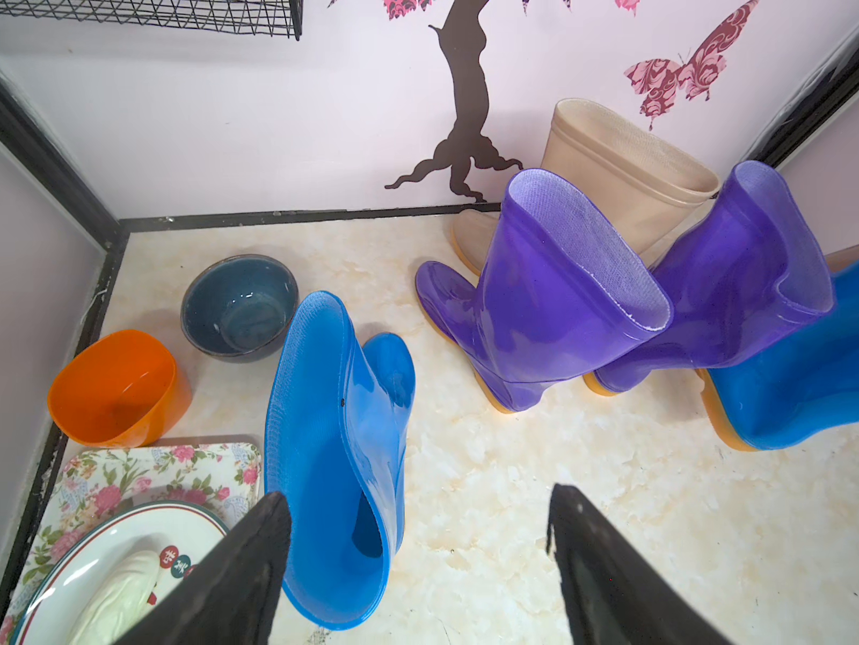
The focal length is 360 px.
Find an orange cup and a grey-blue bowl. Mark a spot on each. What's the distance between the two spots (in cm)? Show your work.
Orange cup: at (119, 397), depth ≈ 44.4 cm
Grey-blue bowl: at (241, 301), depth ≈ 50.5 cm
Difference in the image plane ≈ 16.6 cm
Depth difference = 50.5 − 44.4 = 6.1 cm
Total distance = √(difference in the image plane² + depth difference²) = √(16.6² + 6.1²) = 17.7 cm
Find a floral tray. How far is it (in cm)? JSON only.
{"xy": [209, 475], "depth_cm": 41.6}
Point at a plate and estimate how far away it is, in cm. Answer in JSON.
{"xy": [176, 529], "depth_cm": 37.7}
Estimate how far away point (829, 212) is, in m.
0.635
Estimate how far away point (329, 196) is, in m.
0.632
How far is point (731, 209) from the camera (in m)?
0.328
